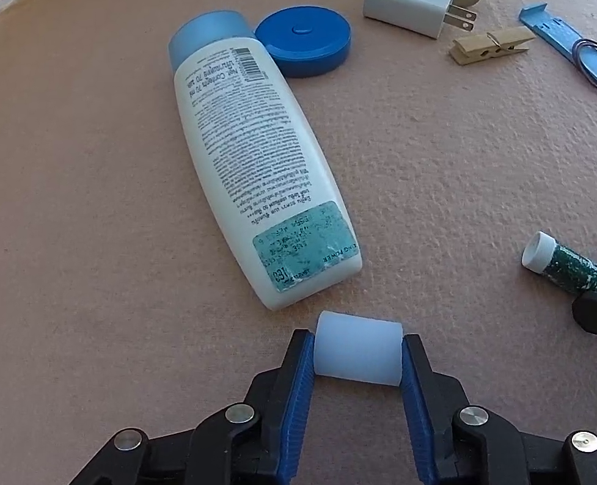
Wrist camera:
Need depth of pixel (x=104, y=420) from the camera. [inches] ~4.8 inches
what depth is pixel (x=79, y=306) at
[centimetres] ~14.0 centimetres
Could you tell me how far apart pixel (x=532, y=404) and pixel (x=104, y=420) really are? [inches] ~6.5 inches
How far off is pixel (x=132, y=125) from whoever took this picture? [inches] ~6.8 inches
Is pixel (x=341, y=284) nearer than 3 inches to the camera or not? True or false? false
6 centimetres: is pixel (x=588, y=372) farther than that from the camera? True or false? true
